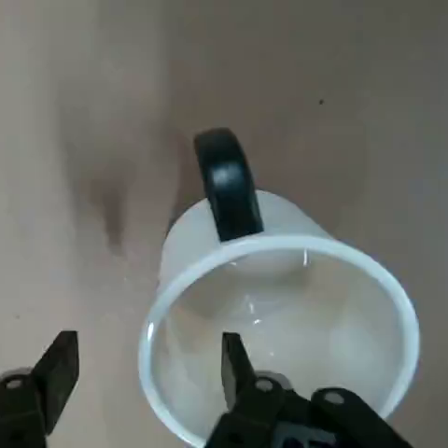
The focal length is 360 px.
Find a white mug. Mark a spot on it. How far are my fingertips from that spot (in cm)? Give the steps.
Where the fingertips would meet: at (151, 346), depth ≈ 15.6 cm
White mug: at (281, 317), depth ≈ 21.0 cm
Forward = object depth - fingertip depth = 21.0 - 15.6 = 5.4 cm
Right of the fingertips ≈ 7.3 cm
Down from the fingertips ≈ 0.1 cm
Straight-line distance = √(forward² + right² + down²) = √(5.4² + 7.3² + 0.1²) = 9.1 cm
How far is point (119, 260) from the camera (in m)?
0.207
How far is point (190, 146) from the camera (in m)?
0.185
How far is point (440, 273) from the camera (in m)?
0.205
